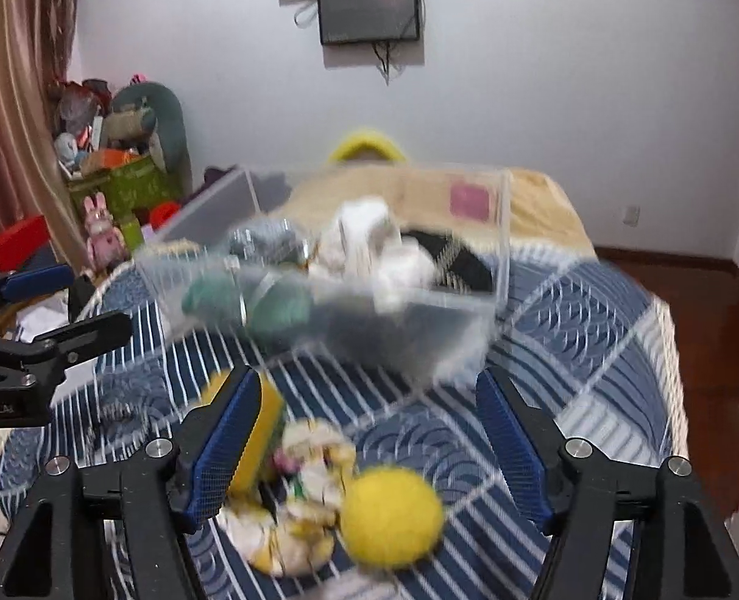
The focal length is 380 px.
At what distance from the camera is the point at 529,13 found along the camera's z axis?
3.520ft

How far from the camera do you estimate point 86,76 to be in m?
1.429

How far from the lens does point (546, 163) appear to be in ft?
4.722

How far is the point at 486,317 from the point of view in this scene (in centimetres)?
17.7

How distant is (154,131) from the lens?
1.444 meters

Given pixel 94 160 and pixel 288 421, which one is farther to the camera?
pixel 94 160

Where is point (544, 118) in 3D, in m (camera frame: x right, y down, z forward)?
(0.737, -0.751, 1.325)

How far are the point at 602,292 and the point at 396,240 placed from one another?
0.162m

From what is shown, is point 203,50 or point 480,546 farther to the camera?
point 203,50

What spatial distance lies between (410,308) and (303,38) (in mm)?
1586

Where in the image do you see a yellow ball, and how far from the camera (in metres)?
(392, 516), 0.141 metres

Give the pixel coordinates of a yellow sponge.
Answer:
(261, 425)

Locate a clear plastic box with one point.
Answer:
(493, 266)

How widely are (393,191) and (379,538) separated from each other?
28.53 inches

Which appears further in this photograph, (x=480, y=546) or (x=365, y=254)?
(x=365, y=254)

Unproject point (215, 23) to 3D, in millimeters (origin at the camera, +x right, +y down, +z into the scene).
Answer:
(-699, -1246, 1265)

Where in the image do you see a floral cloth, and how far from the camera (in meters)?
(310, 479), 0.172 meters

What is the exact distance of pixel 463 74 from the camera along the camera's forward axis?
1290 millimetres

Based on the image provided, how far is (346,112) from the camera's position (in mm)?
1469

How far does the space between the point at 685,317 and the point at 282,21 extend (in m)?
2.199

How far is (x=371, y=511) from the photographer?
14.3 centimetres

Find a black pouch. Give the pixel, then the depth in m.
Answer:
(456, 260), 0.261 m
